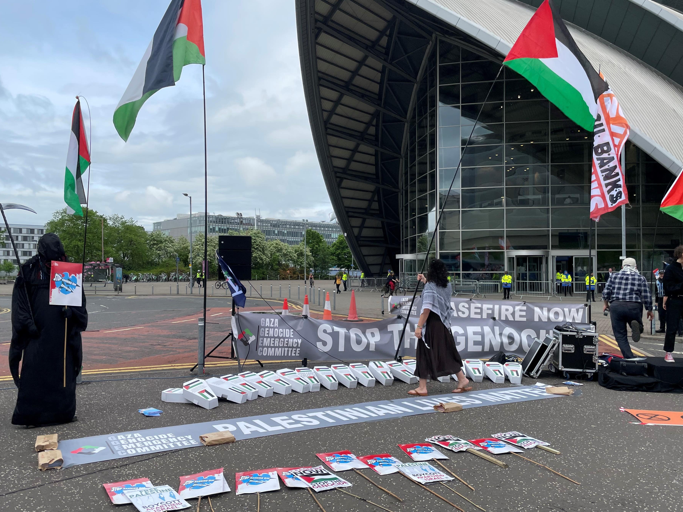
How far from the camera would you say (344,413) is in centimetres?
576

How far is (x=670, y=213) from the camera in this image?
1024 cm

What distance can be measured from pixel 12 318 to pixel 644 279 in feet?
28.9

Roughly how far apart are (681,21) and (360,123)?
2176 centimetres

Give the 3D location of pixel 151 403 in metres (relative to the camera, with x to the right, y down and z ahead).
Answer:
(-2.39, 1.85, 6.15)

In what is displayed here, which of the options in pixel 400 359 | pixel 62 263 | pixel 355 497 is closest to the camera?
pixel 355 497

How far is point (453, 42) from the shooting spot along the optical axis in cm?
2817

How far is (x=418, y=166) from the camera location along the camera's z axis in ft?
114

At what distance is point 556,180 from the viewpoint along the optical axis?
2846 cm

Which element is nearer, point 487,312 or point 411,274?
point 487,312

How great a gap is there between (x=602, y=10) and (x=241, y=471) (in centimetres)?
3266

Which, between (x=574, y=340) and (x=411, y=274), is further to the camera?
(x=411, y=274)

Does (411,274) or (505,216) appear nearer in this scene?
(505,216)

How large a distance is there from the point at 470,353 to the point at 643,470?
5079 millimetres

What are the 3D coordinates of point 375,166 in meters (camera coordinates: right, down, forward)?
(3.11, -8.27, 45.09)

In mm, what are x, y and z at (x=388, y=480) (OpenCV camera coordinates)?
(373, 1780, 3896)

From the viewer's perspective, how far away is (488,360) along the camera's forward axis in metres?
9.09

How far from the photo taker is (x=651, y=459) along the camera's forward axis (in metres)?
4.41

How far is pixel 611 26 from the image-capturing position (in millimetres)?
28332

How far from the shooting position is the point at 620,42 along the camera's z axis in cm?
2862

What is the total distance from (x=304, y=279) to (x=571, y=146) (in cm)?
4951

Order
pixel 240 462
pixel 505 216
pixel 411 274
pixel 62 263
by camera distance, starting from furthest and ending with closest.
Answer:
1. pixel 411 274
2. pixel 505 216
3. pixel 62 263
4. pixel 240 462

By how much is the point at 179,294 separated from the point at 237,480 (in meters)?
34.3
